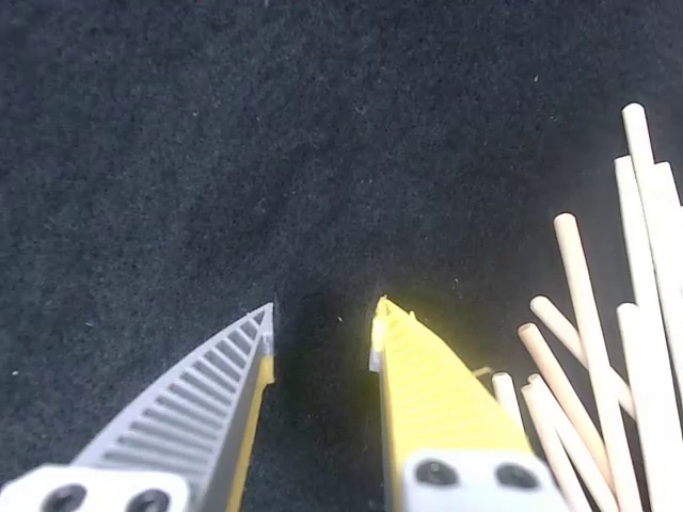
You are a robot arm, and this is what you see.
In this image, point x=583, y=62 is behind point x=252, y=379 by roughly 1.7in.
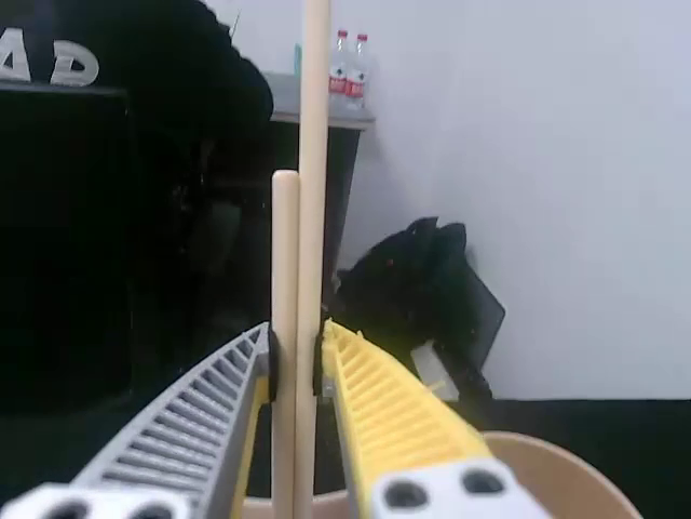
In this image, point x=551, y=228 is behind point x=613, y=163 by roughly 5.6in.
